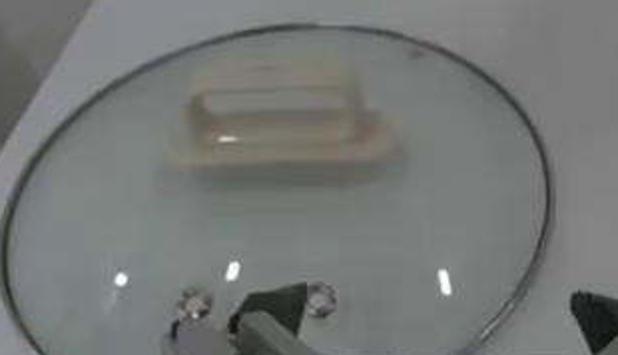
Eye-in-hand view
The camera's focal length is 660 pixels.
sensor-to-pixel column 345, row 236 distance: 12.2 in
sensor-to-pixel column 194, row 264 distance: 12.3 in
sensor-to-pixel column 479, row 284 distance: 11.1 in
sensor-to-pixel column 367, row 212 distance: 12.5 in
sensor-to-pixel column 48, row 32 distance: 28.5 in
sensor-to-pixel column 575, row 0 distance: 17.3 in
